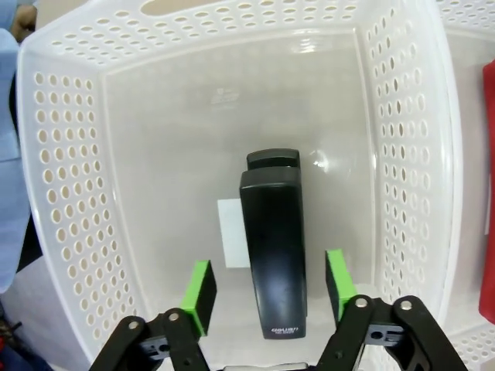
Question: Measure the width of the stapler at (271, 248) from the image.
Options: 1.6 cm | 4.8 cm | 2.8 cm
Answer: 2.8 cm

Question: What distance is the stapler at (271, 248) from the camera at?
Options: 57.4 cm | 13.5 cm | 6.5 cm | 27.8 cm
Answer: 13.5 cm

